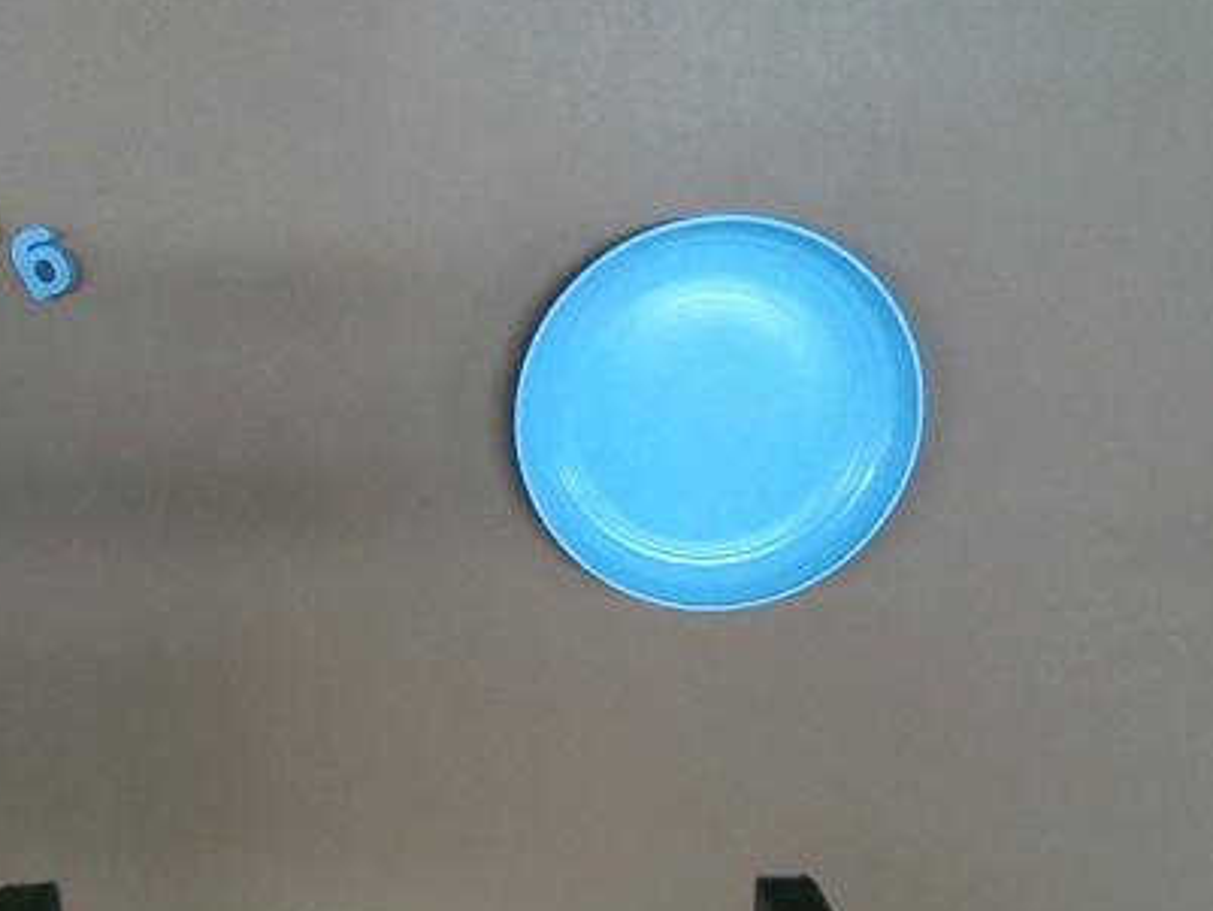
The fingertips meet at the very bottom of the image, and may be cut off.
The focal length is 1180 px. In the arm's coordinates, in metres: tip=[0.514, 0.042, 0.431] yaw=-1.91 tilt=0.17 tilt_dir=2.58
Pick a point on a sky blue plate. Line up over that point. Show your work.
Sky blue plate: at (721, 397)
Where the gripper would land: (492, 350)
Offset right in the picture ~ 0.113 m
Offset up in the picture ~ -0.023 m
Picture right, in the arm's axes = (cos(yaw), sin(yaw)) = (cos(-1.91), sin(-1.91)) = (-0.333, -0.943)
Picture up, in the arm's axes = (-sin(yaw), cos(yaw)) = (0.943, -0.333)
Move = offset right * picture right + offset up * picture up = 0.113 * (-0.333, -0.943) + (-0.023) * (0.943, -0.333) = (-0.059, -0.099) m
Target = tip + move = (0.514, 0.042) + (-0.059, -0.099) = (0.455, -0.057) m
Length of the move = sqrt((-0.059)**2 + (-0.099)**2) = 0.115 m
Lined up before moving (within 0.02 m)? 0.115 >= 0.02, so no
